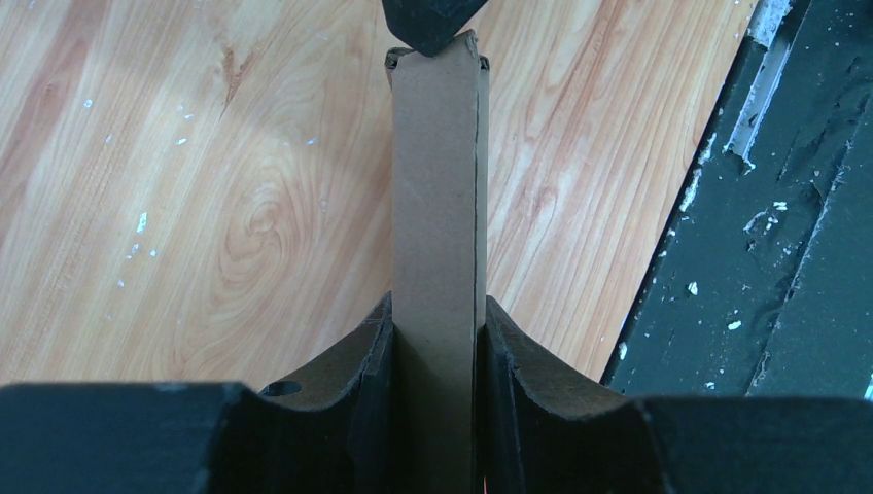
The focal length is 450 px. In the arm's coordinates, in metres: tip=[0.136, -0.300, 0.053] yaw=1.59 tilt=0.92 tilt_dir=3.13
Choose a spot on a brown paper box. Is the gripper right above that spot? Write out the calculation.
Brown paper box: at (441, 82)
Going straight down, the gripper lands at: (440, 303)
Error right in the picture ≈ -0.003 m
Error up in the picture ≈ 0.055 m
Picture right, in the arm's axes = (cos(yaw), sin(yaw)) = (cos(1.59), sin(1.59)) = (-0.019, 1.000)
Picture up, in the arm's axes = (-sin(yaw), cos(yaw)) = (-1.000, -0.019)
Move = error right * picture right + error up * picture up = -0.003 * (-0.019, 1.000) + 0.055 * (-1.000, -0.019) = (-0.055, -0.004) m
Goal = tip + move = (0.136, -0.300) + (-0.055, -0.004) = (0.081, -0.304) m
Length of the move = sqrt((-0.055)^2 + (-0.004)^2) = 0.055 m
Lined up (within 0.02 m)? 0.055 >= 0.02, so no
